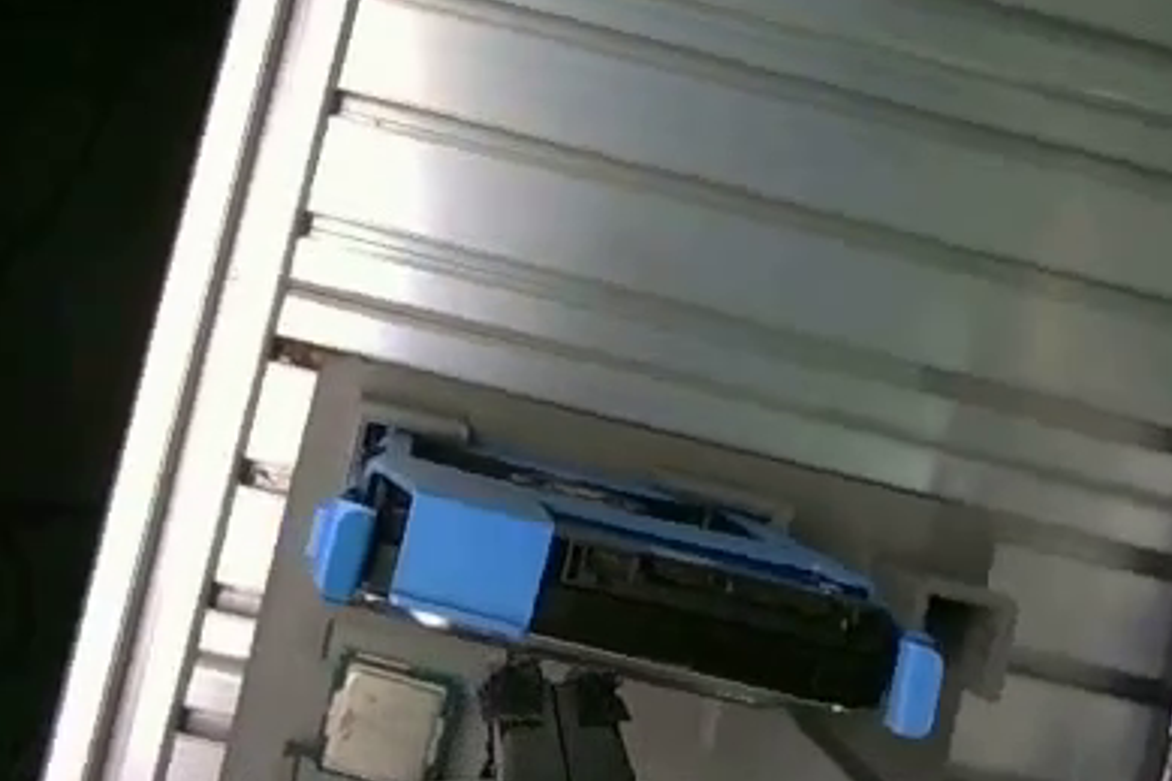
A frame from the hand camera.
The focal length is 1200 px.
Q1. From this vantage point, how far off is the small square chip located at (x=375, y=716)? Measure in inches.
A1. 13.7 in

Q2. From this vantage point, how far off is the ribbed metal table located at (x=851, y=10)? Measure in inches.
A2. 14.8 in

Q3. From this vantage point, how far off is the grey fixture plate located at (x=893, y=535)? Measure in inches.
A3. 14.5 in

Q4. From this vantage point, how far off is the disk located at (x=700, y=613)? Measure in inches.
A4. 8.6 in

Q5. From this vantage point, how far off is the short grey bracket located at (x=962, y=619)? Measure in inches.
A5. 13.4 in

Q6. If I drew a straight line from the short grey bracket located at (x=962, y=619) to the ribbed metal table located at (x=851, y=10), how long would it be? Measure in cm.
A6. 18.8 cm

